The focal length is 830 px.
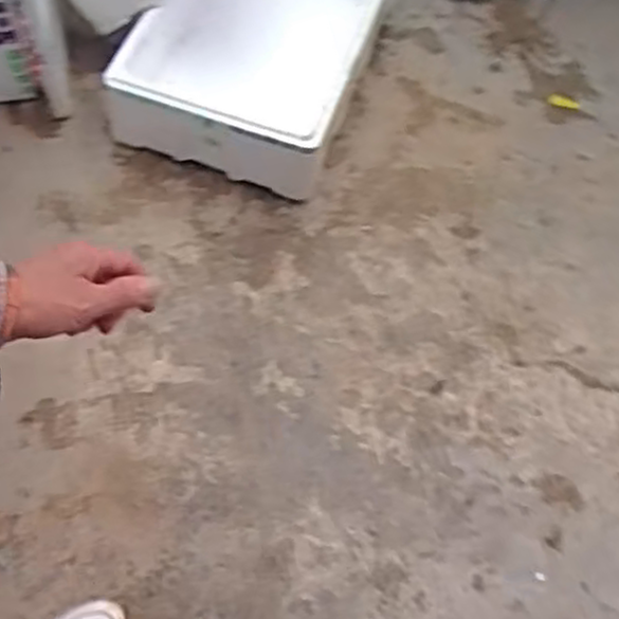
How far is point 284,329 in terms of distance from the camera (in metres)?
1.458

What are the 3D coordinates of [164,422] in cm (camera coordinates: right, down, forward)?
(-24.2, 18.7, 136.8)

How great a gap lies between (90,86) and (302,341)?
665mm

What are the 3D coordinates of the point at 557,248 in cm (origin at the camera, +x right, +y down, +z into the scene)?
(45.8, -11.6, 157.6)

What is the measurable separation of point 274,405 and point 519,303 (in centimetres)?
48.9

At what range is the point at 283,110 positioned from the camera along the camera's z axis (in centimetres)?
141.8

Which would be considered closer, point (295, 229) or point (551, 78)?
point (295, 229)

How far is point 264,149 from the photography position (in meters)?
1.492

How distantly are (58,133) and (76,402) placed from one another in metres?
0.558

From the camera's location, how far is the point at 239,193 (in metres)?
1.572

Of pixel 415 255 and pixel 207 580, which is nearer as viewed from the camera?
pixel 207 580

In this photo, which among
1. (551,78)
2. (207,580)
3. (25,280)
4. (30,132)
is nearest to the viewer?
(25,280)

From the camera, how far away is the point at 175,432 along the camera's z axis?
4.472 ft

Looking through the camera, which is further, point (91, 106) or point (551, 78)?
point (551, 78)

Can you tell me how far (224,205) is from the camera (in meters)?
1.553

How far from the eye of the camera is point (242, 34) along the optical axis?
147.9 cm

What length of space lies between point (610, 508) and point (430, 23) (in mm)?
1060

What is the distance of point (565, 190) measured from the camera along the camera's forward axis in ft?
5.393

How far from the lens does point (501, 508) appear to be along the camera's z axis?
1358 mm

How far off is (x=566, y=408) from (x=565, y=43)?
2.713 feet

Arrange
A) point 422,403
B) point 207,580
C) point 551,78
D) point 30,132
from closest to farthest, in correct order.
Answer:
1. point 207,580
2. point 422,403
3. point 30,132
4. point 551,78

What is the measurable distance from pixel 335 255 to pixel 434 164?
0.983 ft

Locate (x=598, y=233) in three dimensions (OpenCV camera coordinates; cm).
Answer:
(54.1, -14.5, 160.2)
